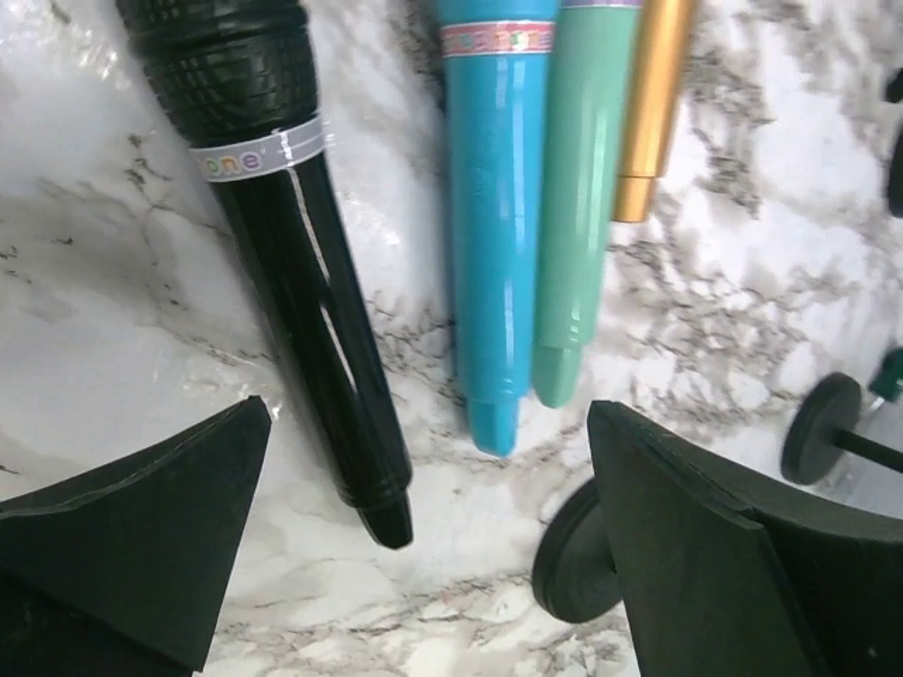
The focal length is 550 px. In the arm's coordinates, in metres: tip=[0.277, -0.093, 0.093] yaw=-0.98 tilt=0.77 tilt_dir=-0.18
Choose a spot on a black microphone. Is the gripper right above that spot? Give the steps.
Black microphone: pixel (291, 239)
Where the gripper would land: (356, 360)
Offset right in the picture: about -0.018 m
Offset up in the picture: about 0.042 m
Picture right, in the arm's axes = (cos(yaw), sin(yaw)) = (cos(-0.98), sin(-0.98)) = (0.557, -0.830)
Picture up, in the arm's axes = (-sin(yaw), cos(yaw)) = (0.830, 0.557)
Move = offset right * picture right + offset up * picture up = -0.018 * (0.557, -0.830) + 0.042 * (0.830, 0.557) = (0.025, 0.038) m
New position = tip + move = (0.277, -0.093) + (0.025, 0.038) = (0.302, -0.055) m
Length of the move = sqrt(0.025^2 + 0.038^2) = 0.045 m
Lined up (within 0.02 m)? 0.045 >= 0.02, so no
